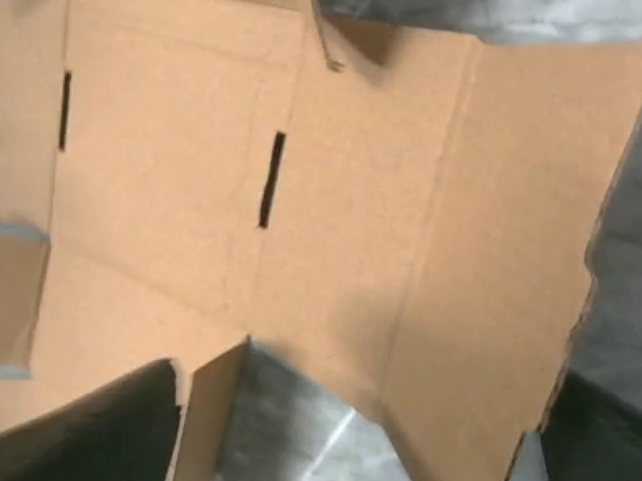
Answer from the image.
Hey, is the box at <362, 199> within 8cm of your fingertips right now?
Yep
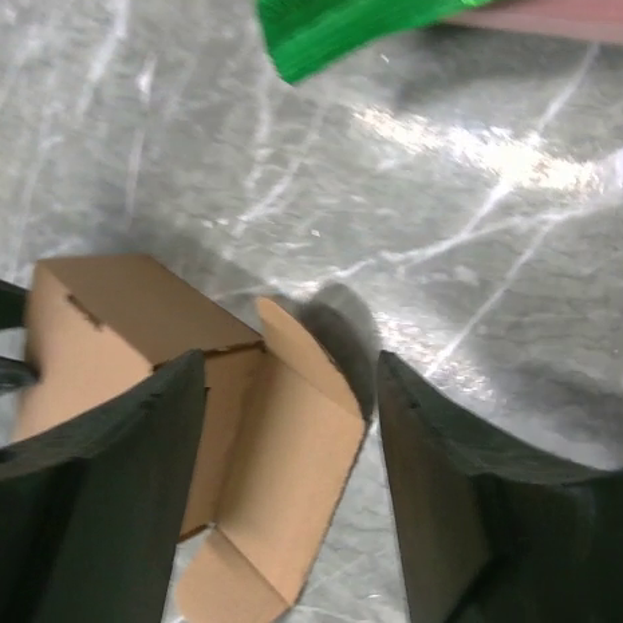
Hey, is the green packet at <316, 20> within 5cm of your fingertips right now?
Nope
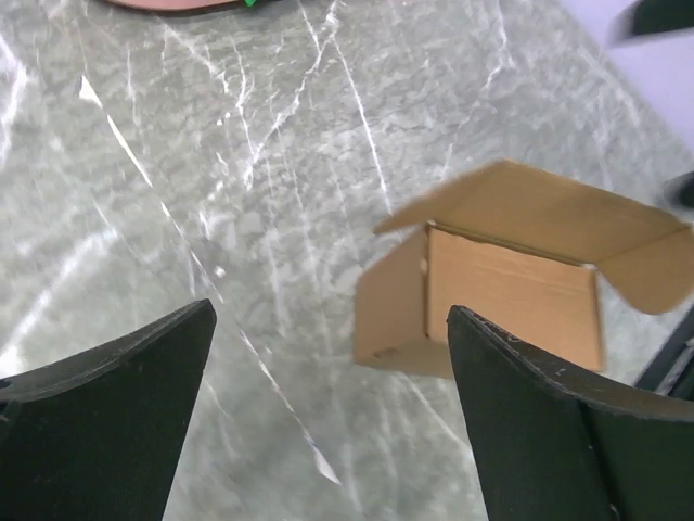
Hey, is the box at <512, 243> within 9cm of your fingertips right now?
Nope
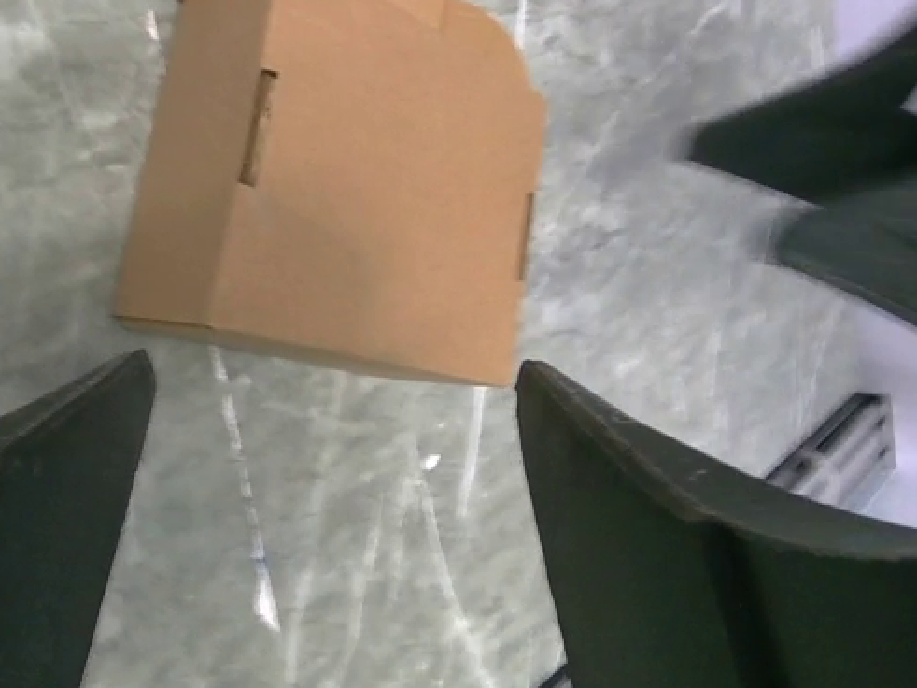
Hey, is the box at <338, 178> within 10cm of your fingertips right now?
Yep
